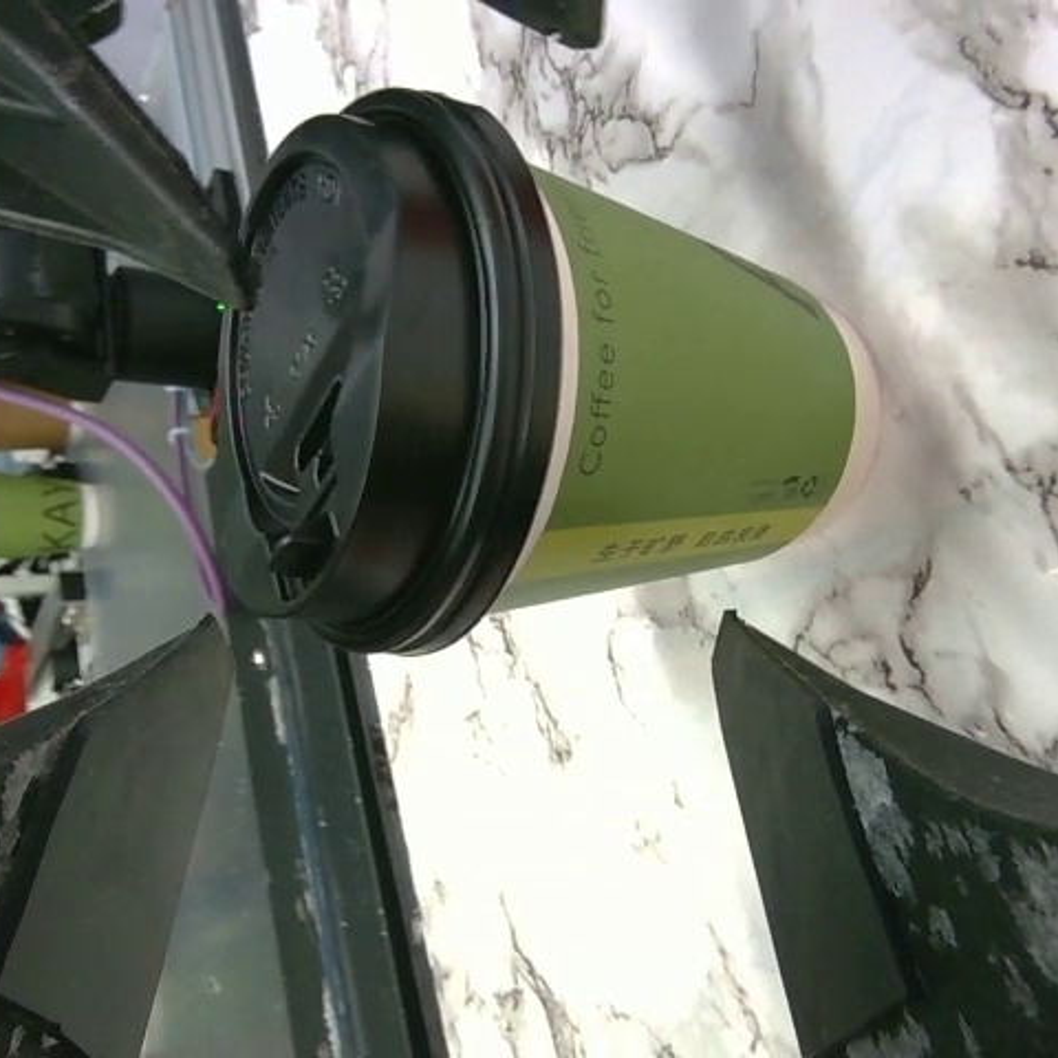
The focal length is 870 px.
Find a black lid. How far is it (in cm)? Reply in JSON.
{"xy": [393, 373], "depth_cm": 10.6}
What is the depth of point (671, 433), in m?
0.13
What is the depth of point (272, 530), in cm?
14.3
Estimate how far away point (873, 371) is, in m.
0.18
